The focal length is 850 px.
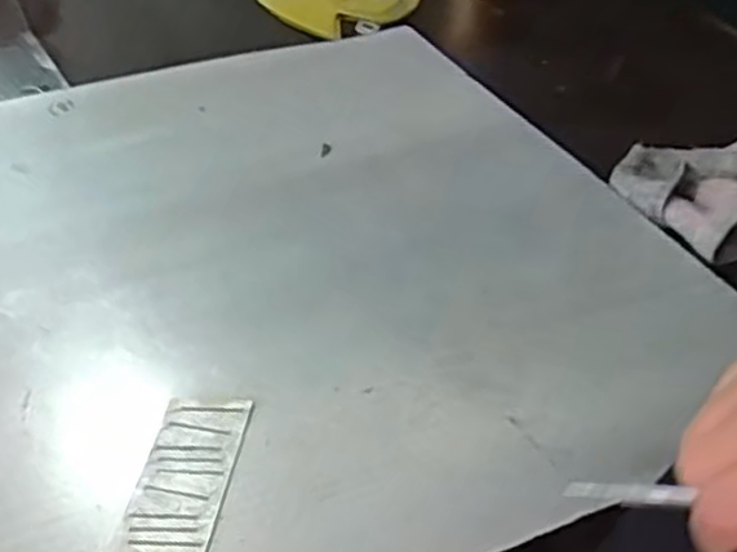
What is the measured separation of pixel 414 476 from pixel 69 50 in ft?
1.99

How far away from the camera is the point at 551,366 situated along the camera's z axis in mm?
547

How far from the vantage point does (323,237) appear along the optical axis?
63.5 cm

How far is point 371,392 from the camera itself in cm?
52.3

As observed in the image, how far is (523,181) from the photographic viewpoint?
2.289 feet

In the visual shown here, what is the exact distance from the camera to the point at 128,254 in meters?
0.60

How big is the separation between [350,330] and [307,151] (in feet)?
0.70

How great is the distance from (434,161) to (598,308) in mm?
192

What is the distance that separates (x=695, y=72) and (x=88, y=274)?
650 millimetres

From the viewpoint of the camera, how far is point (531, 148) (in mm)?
740

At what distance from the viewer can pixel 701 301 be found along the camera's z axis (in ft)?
1.97

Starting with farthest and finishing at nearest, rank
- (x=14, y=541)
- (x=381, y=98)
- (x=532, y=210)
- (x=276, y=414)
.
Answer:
(x=381, y=98) → (x=532, y=210) → (x=276, y=414) → (x=14, y=541)

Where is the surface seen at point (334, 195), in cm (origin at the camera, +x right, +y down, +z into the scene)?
(-2.7, -6.4, 67.2)

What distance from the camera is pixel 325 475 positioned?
18.68 inches

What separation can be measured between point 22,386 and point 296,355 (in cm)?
17.1

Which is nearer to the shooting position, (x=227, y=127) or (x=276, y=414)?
(x=276, y=414)

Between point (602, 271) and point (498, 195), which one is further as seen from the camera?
point (498, 195)

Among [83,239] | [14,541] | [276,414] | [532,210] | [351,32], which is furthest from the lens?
[351,32]

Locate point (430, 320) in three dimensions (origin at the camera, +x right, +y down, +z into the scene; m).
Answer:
(0.040, 0.029, 0.570)

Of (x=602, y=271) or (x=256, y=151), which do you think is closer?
(x=602, y=271)

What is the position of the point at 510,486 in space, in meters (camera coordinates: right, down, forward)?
(0.075, 0.113, 0.468)

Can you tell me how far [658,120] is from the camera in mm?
920

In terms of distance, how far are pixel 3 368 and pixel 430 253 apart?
0.30 m
